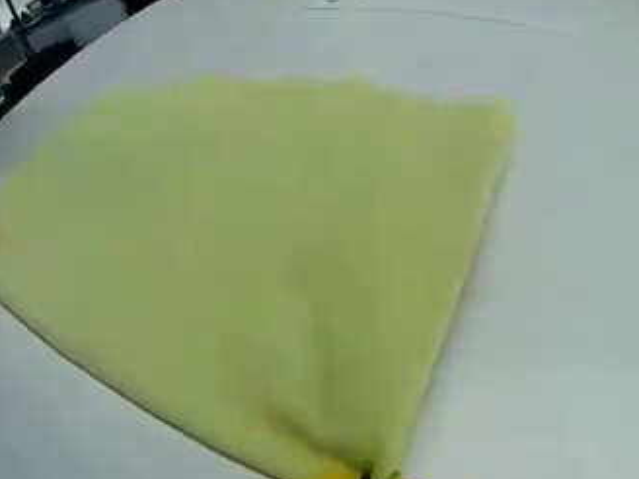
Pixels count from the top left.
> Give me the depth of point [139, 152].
I'd estimate 10.2 inches.
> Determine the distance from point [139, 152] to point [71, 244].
Close to 3.1 inches.
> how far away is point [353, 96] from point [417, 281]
~5.7 inches
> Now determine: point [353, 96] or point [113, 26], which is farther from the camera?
Point [113, 26], it's more distant.
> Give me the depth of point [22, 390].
The camera is 6.4 inches from point [22, 390].
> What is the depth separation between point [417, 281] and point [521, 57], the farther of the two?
Something like 4.8 inches.
